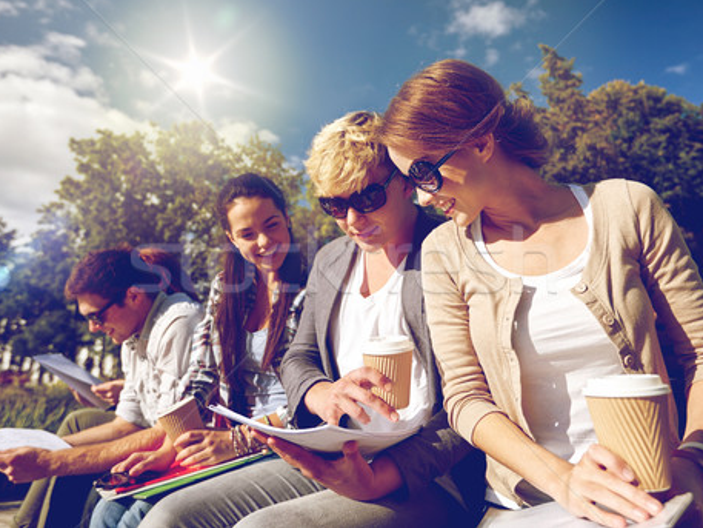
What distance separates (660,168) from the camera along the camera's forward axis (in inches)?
729

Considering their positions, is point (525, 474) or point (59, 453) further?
point (59, 453)

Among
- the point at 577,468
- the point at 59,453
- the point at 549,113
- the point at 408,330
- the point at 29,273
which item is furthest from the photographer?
the point at 29,273

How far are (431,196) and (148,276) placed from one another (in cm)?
298

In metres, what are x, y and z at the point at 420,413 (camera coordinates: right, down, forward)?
(0.28, 0.62, 2.17)

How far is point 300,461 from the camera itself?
170cm

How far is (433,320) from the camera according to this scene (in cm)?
209

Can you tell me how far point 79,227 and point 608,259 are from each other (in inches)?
810

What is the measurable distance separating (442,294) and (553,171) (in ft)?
46.7

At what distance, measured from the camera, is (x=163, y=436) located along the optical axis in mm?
2988

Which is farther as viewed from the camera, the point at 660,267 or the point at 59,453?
the point at 59,453

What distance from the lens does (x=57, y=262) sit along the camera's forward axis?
22.1 metres

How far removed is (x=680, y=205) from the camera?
18.4m

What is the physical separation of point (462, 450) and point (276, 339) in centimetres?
141

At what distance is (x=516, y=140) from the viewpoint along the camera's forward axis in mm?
2160

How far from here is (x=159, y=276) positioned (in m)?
4.26

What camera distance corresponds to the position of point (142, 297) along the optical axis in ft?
13.5

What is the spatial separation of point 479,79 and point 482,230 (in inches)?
23.1

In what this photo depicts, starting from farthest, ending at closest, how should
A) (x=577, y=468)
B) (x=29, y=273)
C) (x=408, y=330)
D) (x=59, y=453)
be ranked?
(x=29, y=273)
(x=59, y=453)
(x=408, y=330)
(x=577, y=468)

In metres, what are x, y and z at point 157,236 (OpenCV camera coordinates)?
(-6.75, -0.96, 18.17)

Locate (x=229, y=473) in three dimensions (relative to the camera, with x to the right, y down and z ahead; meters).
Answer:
(-0.56, 0.96, 2.41)

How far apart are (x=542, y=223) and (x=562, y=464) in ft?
2.96

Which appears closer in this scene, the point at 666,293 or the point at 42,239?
the point at 666,293
